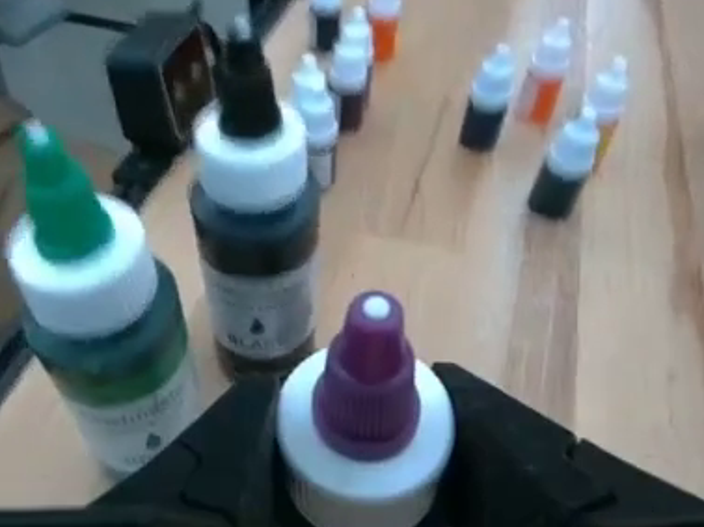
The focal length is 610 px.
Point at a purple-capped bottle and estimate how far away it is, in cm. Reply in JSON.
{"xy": [364, 419], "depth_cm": 8.1}
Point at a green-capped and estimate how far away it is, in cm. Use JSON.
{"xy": [88, 310], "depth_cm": 11.9}
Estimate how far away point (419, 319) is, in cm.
22.9
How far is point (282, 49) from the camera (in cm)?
35.8
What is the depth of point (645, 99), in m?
0.326
